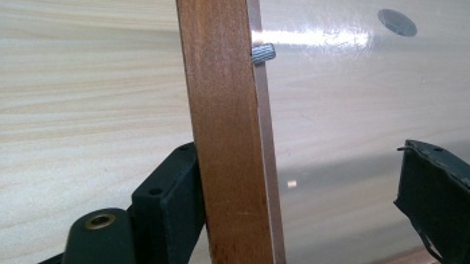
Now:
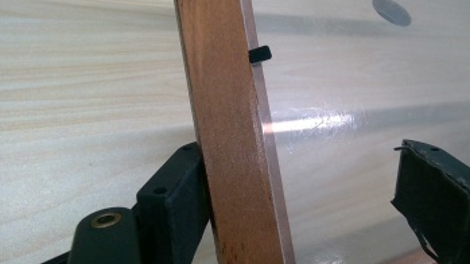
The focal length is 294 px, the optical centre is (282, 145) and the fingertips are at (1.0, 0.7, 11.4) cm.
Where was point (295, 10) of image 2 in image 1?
[300, 23]
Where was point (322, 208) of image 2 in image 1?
[319, 212]
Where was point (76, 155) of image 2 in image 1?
[93, 161]
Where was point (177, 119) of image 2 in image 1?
[184, 128]
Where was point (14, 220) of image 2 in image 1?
[38, 218]
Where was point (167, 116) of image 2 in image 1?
[176, 126]
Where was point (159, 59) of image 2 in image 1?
[170, 74]
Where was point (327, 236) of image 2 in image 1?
[322, 239]
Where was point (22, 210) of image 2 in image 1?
[45, 210]
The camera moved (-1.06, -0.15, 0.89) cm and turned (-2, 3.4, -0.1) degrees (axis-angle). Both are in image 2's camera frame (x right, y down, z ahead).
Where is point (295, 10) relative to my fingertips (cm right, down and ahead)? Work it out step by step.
Match in image 1: (300, 23)
Lens distortion: small
Corrected for the turn = (300, 23) rotated by (2, -3.4, 0.1) degrees = (283, 11)
Disparity in x = 283 - 295 = -12 px
Pixels from centre = 283 - 282 = 1 px
Depth = (focal length * move right - pixels from centre * move ahead) / disparity = (294 * (-1.06) - 1 * 0.89) / (-12) = (-311.64 - 0.89) / (-12) = -312.53 / (-12) = 26.0 cm
Right of the camera = (x - centre x) * depth / focal length = (295 - 282) * 26.0 / 294 = 1.1 cm
Down from the camera = (y - centre y) * depth / focal length = (10 - 145) * 26.0 / 294 = -11.9 cm
Offset = (right, down, depth) - fingertips = (1.1, -11.9, 26.0) - (1.0, 0.7, 11.4) = (0.1, -12.6, 14.6) cm
If I closed now, would that point be between the fingertips? no
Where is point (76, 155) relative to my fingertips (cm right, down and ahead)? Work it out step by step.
Match in image 1: (93, 161)
Lens distortion: small
Corrected for the turn = (93, 161) rotated by (2, -3.4, 0.1) degrees = (68, 151)
Disparity in x = 68 - 76 = -8 px, too small to triangulate
Depth: about 14.2 cm
Right of the camera: about -10.1 cm
Down from the camera: about 0.5 cm
Offset = (right, down, depth) - fingertips = (-10.1, 0.5, 14.2) - (1.0, 0.7, 11.4) = (-11.1, -0.2, 2.8) cm
If I closed now, would that point be between the fingertips? no
